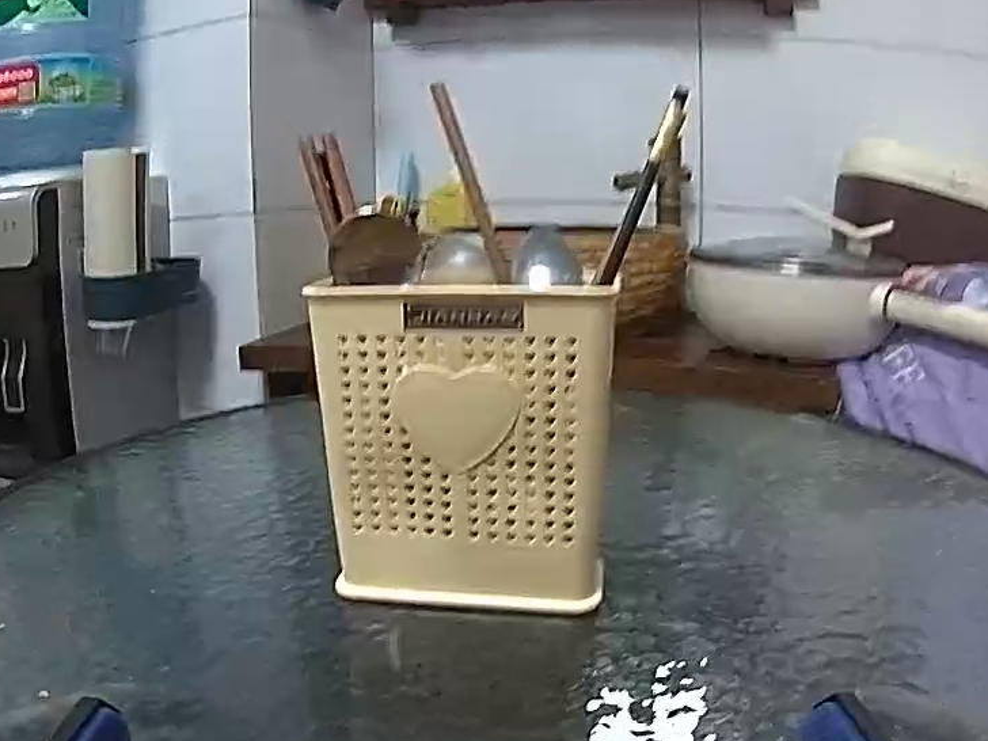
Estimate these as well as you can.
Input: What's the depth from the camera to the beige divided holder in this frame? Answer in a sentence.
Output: The beige divided holder sits about 37.3 cm away.
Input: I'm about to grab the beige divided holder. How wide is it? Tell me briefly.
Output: Approximately 13.0 cm.
